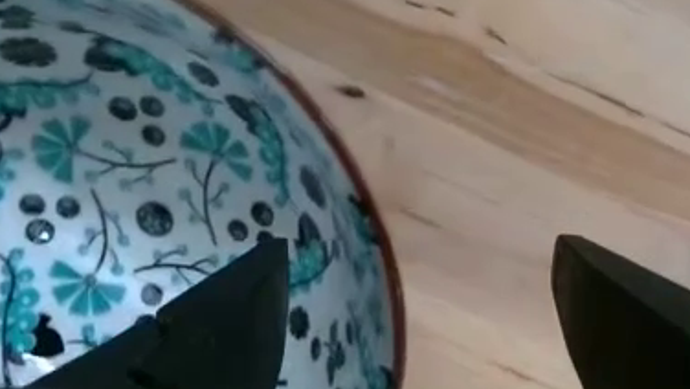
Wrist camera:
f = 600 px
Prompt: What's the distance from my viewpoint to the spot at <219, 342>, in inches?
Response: 2.9 in

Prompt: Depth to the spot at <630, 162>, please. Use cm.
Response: 13.8 cm

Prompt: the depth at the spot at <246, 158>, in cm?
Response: 14.3 cm

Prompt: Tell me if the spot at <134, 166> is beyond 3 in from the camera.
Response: yes

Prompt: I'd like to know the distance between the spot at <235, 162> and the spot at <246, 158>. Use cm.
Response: 0.3 cm

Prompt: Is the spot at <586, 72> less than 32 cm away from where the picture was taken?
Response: yes

